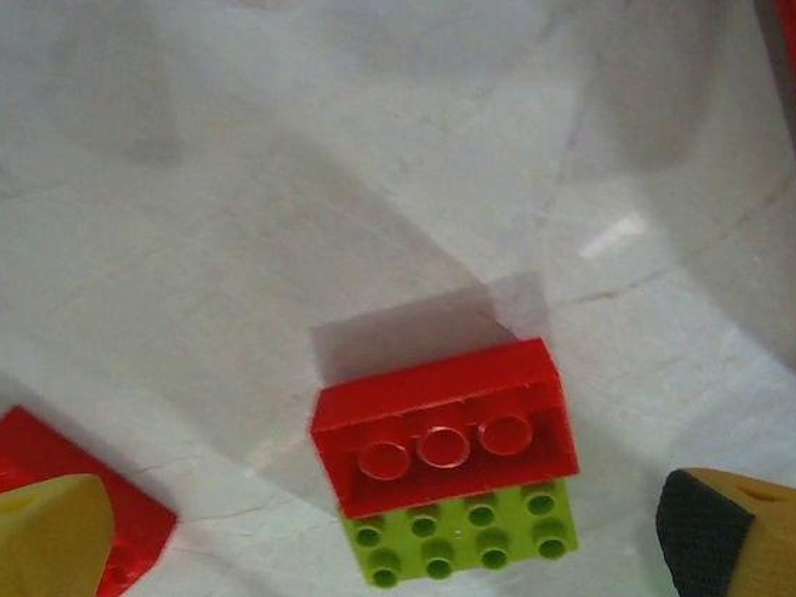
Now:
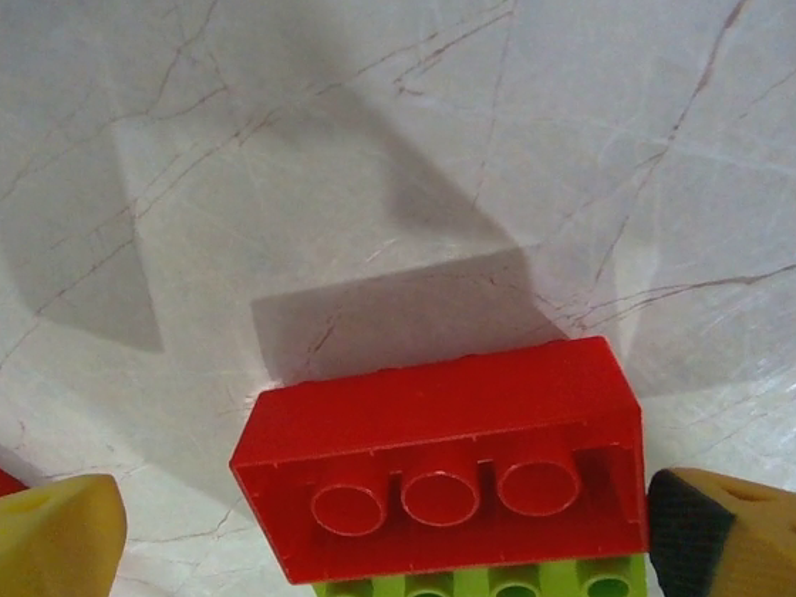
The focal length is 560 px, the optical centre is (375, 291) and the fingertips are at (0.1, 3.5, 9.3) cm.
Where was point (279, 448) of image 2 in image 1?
[341, 417]
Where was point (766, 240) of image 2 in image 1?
[615, 269]
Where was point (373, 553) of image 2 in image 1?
[399, 493]
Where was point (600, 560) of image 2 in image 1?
[542, 483]
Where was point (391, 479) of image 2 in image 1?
[411, 440]
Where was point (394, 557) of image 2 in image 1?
[414, 495]
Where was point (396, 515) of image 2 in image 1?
[414, 464]
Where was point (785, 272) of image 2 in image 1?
[630, 288]
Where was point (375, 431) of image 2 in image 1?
[402, 401]
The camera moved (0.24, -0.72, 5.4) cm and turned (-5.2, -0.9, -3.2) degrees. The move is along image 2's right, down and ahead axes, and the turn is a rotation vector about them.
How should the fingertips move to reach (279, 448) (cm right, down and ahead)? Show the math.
Match in image 1: (341, 417)
Lens distortion: small
Without the rotation = (341, 417) rotated by (5.2, 0.9, 3.2) degrees = (345, 363)
Parallax in y = 363 - 448 = -85 px
Pixels from centre = 363 - 291 = 72 px
Depth = (focal length * move down - pixels from centre * move ahead) / parallax = (560 * (-0.72) - 72 * 5.4) / (-85) = (-403.2 - 388.8) / (-85) = -792 / (-85) = 9.3 cm
Right of the camera = (x - centre x) * depth / focal length = (279 - 375) * 9.3 / 560 = -1.6 cm
Down from the camera = (y - centre y) * depth / focal length = (448 - 291) * 9.3 / 560 = 2.6 cm
From the fingertips = (right, down, depth) - fingertips = (-1.6, 2.6, 9.3) - (0.1, 3.5, 9.3) = (-1.7, -0.9, 0.0) cm
If I closed now, would that point be between the fingertips? yes
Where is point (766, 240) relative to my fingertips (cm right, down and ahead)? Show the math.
Match in image 1: (615, 269)
Lens distortion: small
Without the rotation = (615, 269) rotated by (5.2, 0.9, 3.2) degrees = (629, 231)
Parallax in x = 629 - 766 = -137 px
Pixels from centre = 629 - 375 = 254 px
Depth = (focal length * move right - pixels from centre * move ahead) / parallax = (560 * 0.24 - 254 * 5.4) / (-137) = (134.4 - 1371.6) / (-137) = -1237.2 / (-137) = 9.0 cm
Right of the camera = (x - centre x) * depth / focal length = (766 - 375) * 9.0 / 560 = 6.3 cm
Down from the camera = (y - centre y) * depth / focal length = (240 - 291) * 9.0 / 560 = -0.8 cm
From the fingertips = (right, down, depth) - fingertips = (6.3, -0.8, 9.0) - (0.1, 3.5, 9.3) = (6.2, -4.3, -0.3) cm
If I closed now, would that point be between the fingertips? no
